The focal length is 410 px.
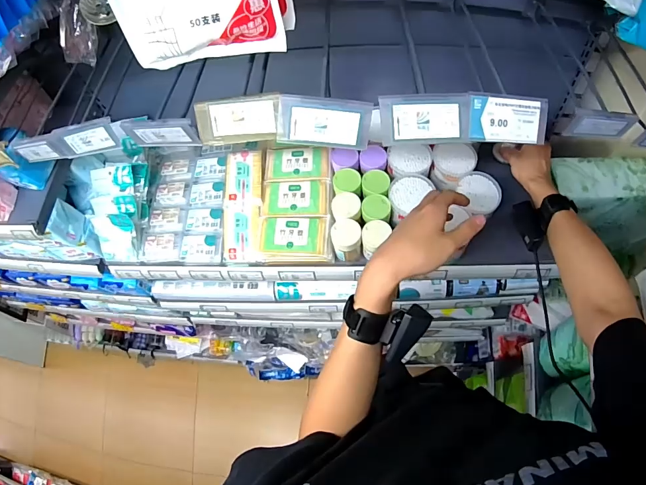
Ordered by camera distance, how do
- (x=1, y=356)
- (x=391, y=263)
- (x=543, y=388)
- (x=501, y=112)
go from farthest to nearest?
(x=1, y=356) → (x=543, y=388) → (x=391, y=263) → (x=501, y=112)

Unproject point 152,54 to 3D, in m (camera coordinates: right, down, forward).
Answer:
(-0.152, -0.167, 0.315)

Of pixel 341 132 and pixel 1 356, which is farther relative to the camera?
pixel 1 356

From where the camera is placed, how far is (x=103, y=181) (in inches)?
27.56

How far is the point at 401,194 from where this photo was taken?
2.113 feet

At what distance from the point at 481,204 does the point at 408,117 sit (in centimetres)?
34.7

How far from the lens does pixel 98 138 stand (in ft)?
1.260

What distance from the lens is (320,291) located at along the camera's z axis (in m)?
0.862

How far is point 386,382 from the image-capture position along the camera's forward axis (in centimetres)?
59.3

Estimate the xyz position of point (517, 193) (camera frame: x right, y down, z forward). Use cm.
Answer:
(30.3, -7.7, 58.6)

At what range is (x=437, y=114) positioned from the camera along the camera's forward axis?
334mm

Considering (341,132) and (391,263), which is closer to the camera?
(341,132)

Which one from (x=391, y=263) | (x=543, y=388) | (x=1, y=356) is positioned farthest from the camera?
(x=1, y=356)

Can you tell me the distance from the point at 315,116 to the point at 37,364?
2.226 meters

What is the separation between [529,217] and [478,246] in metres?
0.117

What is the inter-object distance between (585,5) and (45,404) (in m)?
2.599

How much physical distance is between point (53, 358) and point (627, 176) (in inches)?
94.05

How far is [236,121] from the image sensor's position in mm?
354

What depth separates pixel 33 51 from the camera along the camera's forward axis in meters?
0.496

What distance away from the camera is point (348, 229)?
0.627 metres

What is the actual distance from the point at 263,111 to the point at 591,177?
67.6cm

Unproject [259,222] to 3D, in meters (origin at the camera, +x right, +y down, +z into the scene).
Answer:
(-0.109, -0.034, 0.701)
